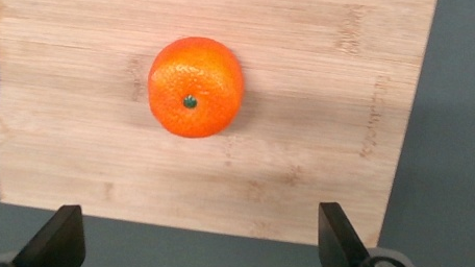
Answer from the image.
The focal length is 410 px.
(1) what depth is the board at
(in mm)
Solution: Its depth is about 297 mm.
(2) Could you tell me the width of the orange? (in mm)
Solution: Somewhere near 65 mm.
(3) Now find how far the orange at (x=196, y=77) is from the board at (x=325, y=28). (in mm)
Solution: 106 mm
